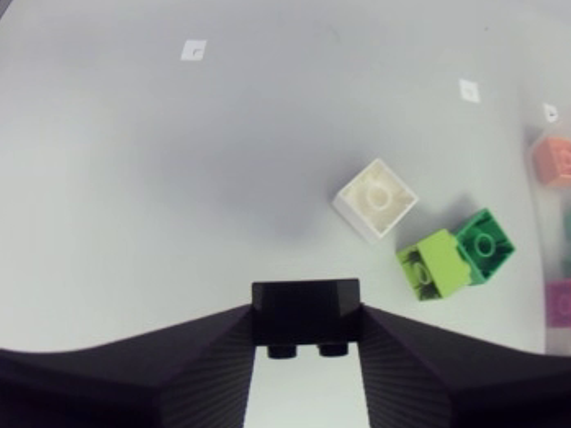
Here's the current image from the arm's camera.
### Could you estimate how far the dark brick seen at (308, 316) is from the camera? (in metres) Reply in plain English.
Looking through the camera, the dark brick seen at (308, 316) is about 0.10 m away.

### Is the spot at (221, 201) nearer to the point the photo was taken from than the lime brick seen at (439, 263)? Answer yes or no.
No

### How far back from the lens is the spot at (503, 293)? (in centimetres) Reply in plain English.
Seen from the camera, the spot at (503, 293) lies at a depth of 20 cm.

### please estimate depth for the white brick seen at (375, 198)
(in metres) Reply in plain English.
Relative to the camera, the white brick seen at (375, 198) sits at a depth of 0.19 m.

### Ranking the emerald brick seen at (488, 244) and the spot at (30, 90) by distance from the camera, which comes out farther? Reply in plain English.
For the emerald brick seen at (488, 244) versus the spot at (30, 90), the deeper object is the spot at (30, 90).

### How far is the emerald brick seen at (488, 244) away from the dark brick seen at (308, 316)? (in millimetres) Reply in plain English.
The direct distance between the emerald brick seen at (488, 244) and the dark brick seen at (308, 316) works out to 140 mm.

